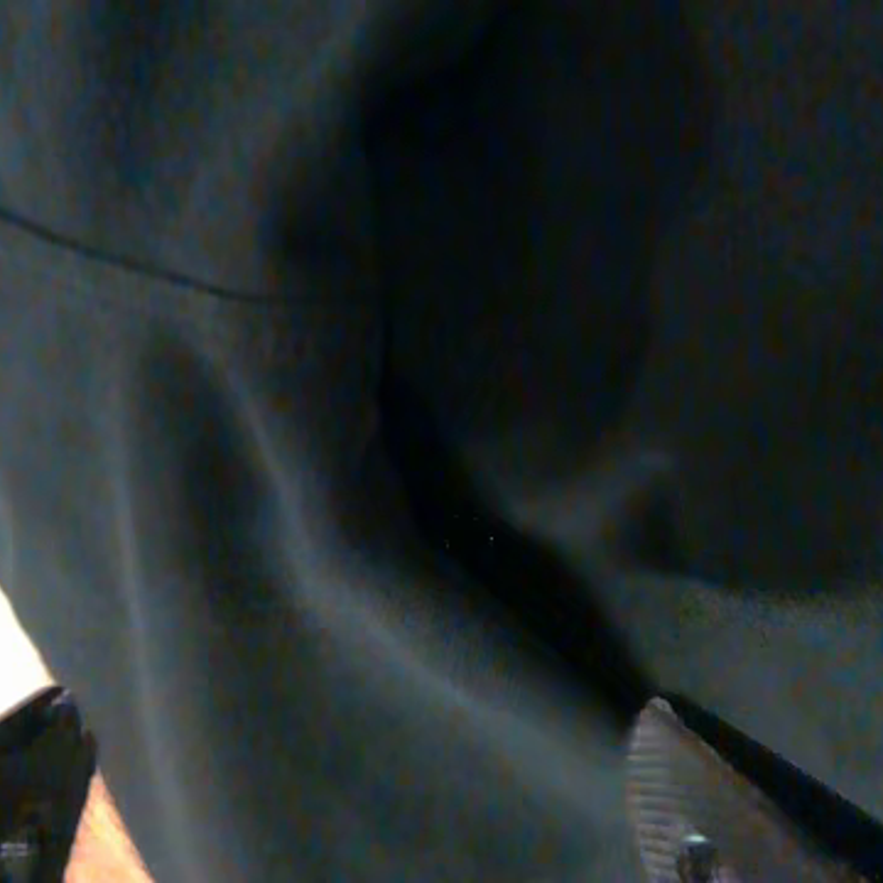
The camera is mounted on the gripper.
<question>The dark fabric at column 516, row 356 is how far from the camera? Round it.</question>
<answer>11 cm.</answer>
<question>Is the dark fabric on the left or right of the gripper as seen in the photo?</question>
<answer>Right.</answer>
